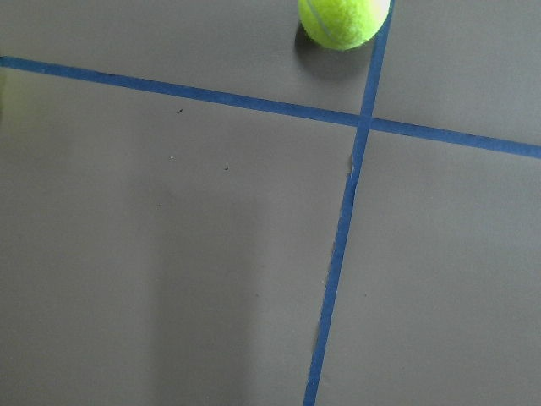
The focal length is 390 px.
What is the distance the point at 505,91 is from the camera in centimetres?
32.4

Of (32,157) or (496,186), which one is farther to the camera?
(32,157)

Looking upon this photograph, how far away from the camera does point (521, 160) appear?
0.327 m

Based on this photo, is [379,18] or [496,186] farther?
[496,186]

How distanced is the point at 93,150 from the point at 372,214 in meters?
0.254

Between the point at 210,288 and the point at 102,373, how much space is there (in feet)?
0.429

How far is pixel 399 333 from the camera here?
1.122 feet

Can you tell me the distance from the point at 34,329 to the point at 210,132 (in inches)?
9.77

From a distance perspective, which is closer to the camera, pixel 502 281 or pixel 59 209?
pixel 502 281

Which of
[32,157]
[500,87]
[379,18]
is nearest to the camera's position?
[379,18]

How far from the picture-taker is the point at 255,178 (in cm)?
34.3

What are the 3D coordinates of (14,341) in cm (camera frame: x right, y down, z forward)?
(-24.2, 13.2, 36.7)

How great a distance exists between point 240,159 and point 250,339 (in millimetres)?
162

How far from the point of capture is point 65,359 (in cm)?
36.5

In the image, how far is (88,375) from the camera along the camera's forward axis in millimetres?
364

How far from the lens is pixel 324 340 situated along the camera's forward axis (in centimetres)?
34.7

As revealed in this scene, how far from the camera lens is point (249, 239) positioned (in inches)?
13.65

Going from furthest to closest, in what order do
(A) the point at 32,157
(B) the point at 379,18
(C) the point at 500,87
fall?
(A) the point at 32,157 → (C) the point at 500,87 → (B) the point at 379,18

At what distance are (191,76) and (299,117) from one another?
0.333 ft

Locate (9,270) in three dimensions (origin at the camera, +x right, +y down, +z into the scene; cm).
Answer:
(-24.4, 6.4, 36.4)

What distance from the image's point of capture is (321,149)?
0.337m

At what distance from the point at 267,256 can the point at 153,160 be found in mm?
133

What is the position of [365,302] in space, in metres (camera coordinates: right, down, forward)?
(0.082, 0.088, 0.343)
